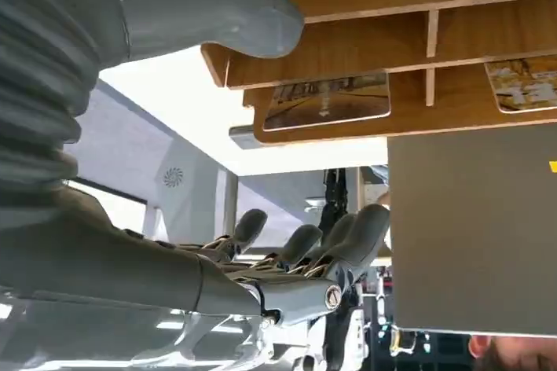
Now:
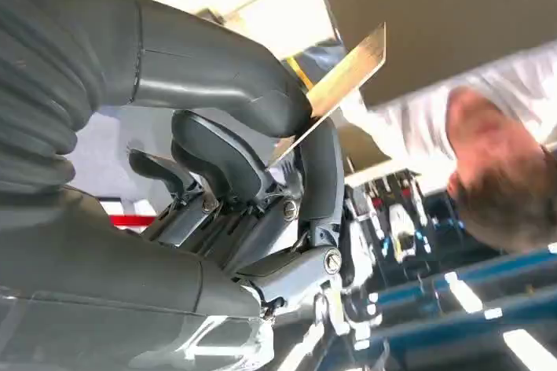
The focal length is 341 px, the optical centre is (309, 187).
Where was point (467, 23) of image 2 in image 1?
[528, 265]
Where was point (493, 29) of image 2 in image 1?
[555, 285]
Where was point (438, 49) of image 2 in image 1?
[489, 282]
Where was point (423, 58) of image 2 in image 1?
[470, 286]
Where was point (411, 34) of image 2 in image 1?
[464, 252]
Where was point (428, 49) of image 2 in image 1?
[478, 277]
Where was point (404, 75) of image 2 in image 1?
[446, 298]
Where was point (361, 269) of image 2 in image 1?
[350, 361]
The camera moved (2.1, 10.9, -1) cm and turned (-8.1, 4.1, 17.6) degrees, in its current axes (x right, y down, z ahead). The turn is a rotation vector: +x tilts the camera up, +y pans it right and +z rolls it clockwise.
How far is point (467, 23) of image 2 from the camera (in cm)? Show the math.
In image 1: (528, 265)
Lens distortion: small
Corrected for the turn = (528, 265) rotated by (8.1, -4.1, -17.6) degrees = (499, 152)
Disparity in y = 152 − 23 = 129 px
Pixels from centre = 152 − 187 = -35 px
Depth = (focal length × move down − pixels from centre × move ahead) ÷ disparity = (341 × 10.9 − (-35) × (-1)) ÷ 129 = (3716.9 − 35) ÷ 129 = 3681.9 ÷ 129 = 28.5 cm
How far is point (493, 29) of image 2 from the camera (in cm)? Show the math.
In image 1: (555, 285)
Lens distortion: small
Corrected for the turn = (555, 285) rotated by (8.1, -4.1, -17.6) degrees = (526, 162)
Disparity in y = 162 − 29 = 133 px
Pixels from centre = 162 − 187 = -25 px
Depth = (focal length × move down − pixels from centre × move ahead) ÷ disparity = (341 × 10.9 − (-25) × (-1)) ÷ 133 = (3716.9 − 25) ÷ 133 = 3691.9 ÷ 133 = 27.8 cm
